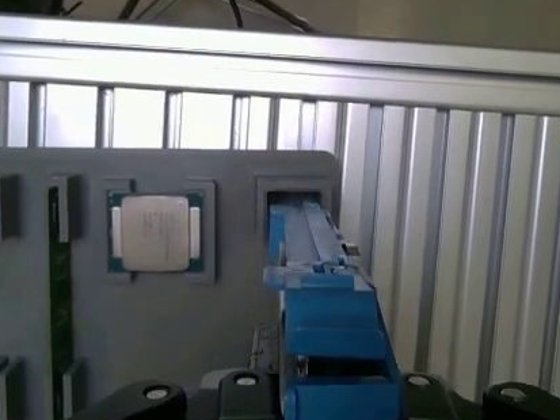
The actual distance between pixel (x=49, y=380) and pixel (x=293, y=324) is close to 23 cm.
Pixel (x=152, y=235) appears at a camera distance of 30 cm.
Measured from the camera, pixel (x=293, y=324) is 12 cm away.
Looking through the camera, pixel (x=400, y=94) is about 31 cm away.
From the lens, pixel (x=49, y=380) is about 30 cm away.
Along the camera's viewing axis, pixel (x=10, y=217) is 29 cm out.
